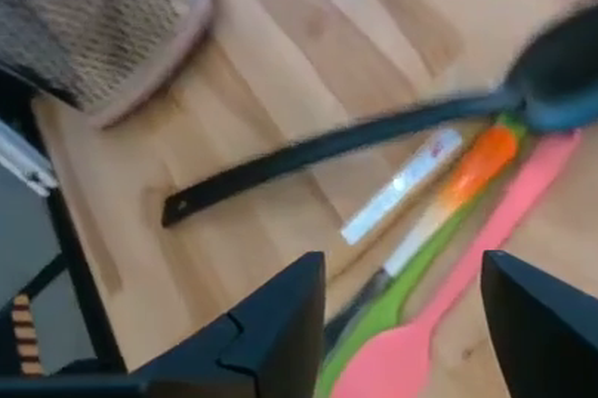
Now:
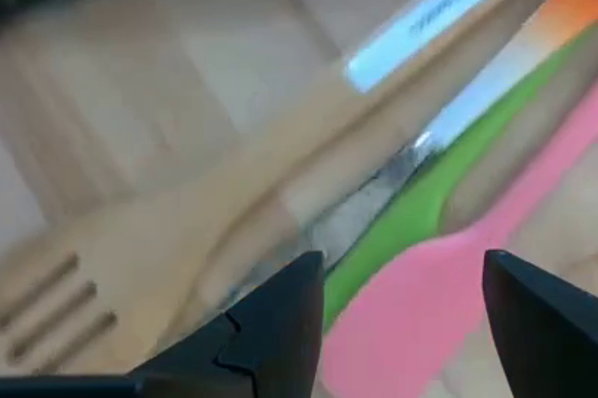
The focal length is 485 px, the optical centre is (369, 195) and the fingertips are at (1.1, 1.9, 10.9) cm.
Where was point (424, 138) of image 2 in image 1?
[385, 268]
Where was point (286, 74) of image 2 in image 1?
[315, 237]
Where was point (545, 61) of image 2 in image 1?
[449, 218]
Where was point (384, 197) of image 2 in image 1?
[365, 305]
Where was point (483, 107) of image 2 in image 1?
[416, 248]
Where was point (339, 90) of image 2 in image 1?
[342, 244]
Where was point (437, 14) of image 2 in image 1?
[391, 196]
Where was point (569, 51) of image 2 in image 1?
[462, 211]
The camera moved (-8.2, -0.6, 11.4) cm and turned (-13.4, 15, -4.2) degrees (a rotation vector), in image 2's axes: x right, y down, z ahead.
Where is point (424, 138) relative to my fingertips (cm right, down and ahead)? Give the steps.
Match in image 1: (385, 268)
Lens distortion: small
Without the rotation = (385, 268) rotated by (13.4, -15, 4.2) degrees = (255, 150)
Parallax in x = 255 - 424 = -169 px
Pixels from centre = 255 - 369 = -114 px
Depth = (focal length * move right - pixels from centre * move ahead) / parallax = (485 * (-8.2) - (-114) * 11.4) / (-169) = (-3977 - (-1299.6)) / (-169) = -2677.4 / (-169) = 15.8 cm
Right of the camera = (x - centre x) * depth / focal length = (424 - 369) * 15.8 / 485 = 1.8 cm
Down from the camera = (y - centre y) * depth / focal length = (138 - 195) * 15.8 / 485 = -1.9 cm
Offset = (right, down, depth) - fingertips = (1.8, -1.9, 15.8) - (1.1, 1.9, 10.9) = (0.7, -3.8, 4.9) cm
Between the fingers? no
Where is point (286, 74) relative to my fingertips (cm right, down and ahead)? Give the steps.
Match in image 1: (315, 237)
Lens distortion: small
Without the rotation = (315, 237) rotated by (13.4, -15, 4.2) degrees = (179, 112)
Parallax in x = 179 - 286 = -107 px
Pixels from centre = 179 - 369 = -190 px
Depth = (focal length * move right - pixels from centre * move ahead) / parallax = (485 * (-8.2) - (-190) * 11.4) / (-107) = (-3977 - (-2166)) / (-107) = -1811 / (-107) = 16.9 cm
Right of the camera = (x - centre x) * depth / focal length = (286 - 369) * 16.9 / 485 = -2.9 cm
Down from the camera = (y - centre y) * depth / focal length = (74 - 195) * 16.9 / 485 = -4.2 cm
Offset = (right, down, depth) - fingertips = (-2.9, -4.2, 16.9) - (1.1, 1.9, 10.9) = (-4.0, -6.1, 6.0) cm
Between the fingers? no
